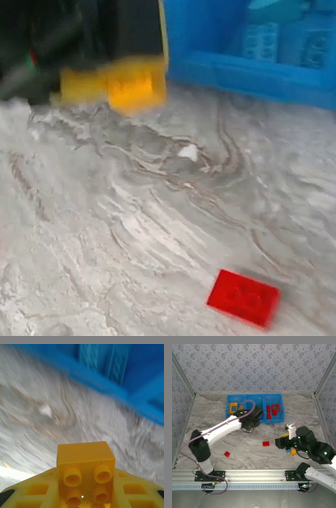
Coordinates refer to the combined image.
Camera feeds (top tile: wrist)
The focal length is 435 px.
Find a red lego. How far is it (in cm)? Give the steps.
Location: (243, 296)
Endpoints: (213, 285), (275, 310)
Size in the image = √((275 − 213)² + (310 − 285)²) = 67 px
Actual size ≈ 5.0 cm
Distance = focal length × actual size / size in the image = 435 × 5.0 / 67 = 32.5 cm
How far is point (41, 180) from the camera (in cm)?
48.9
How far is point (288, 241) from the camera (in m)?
0.357
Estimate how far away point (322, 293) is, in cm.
33.1
